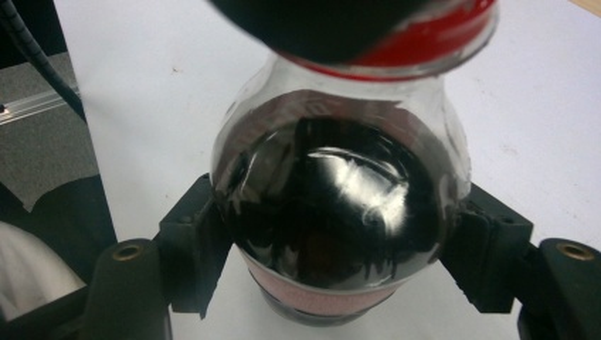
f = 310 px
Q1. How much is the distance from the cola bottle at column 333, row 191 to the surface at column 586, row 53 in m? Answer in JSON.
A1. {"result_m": 0.356}

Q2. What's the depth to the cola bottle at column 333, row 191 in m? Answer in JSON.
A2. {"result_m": 0.066}

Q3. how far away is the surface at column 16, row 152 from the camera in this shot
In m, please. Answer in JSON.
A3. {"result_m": 1.059}

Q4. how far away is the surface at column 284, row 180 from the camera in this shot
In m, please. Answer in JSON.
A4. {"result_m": 0.067}

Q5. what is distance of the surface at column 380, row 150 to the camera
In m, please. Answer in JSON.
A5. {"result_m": 0.066}

